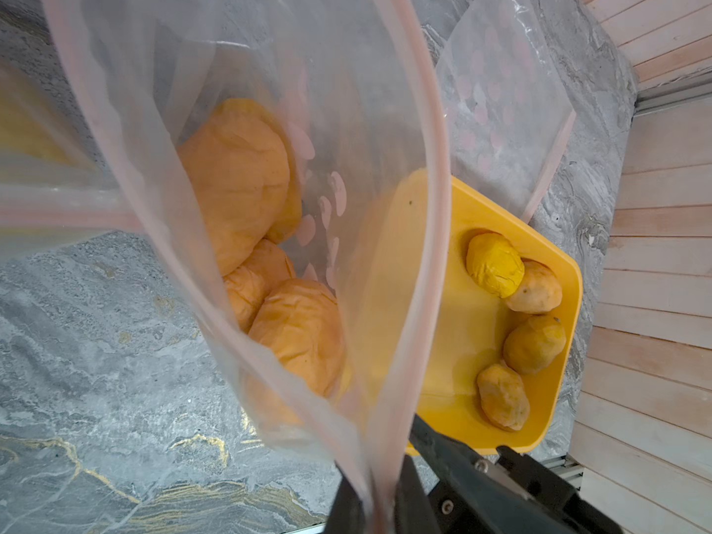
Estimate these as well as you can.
- How far is the point at 514,344 from where the picture was taken? Tell me briefly.
- Maybe 43.4 centimetres.
- How far is the marble table at 42,389 from where the picture was taken? Tell me briefly.
- Maybe 23.6 centimetres.
- How far is the yellow tray at 467,328 from where the picture was taken? Tell me briefly.
- Maybe 42.7 centimetres.
- How far is the point at 699,280 from where the picture was taken? Tell me briefly.
- Maybe 53.8 centimetres.
- How far is the point at 508,300 from where the picture was taken? Tell me briefly.
- Maybe 42.0 centimetres.
- How far is the point at 576,59 from where the picture was taken? Tell me briefly.
- Maybe 49.8 centimetres.
